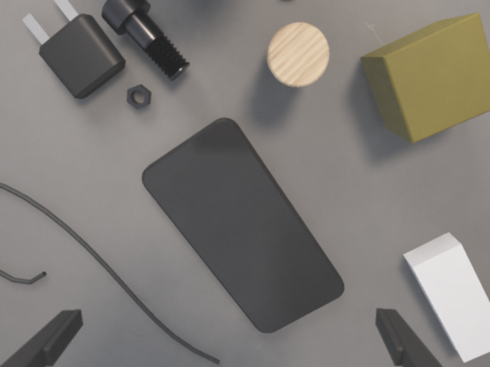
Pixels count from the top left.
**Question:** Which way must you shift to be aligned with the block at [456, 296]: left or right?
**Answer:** right

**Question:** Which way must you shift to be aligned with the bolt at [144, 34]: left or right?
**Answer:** left

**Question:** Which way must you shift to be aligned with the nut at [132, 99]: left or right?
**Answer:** left

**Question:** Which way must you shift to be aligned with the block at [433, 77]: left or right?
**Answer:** right

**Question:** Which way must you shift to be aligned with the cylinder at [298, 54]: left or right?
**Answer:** right

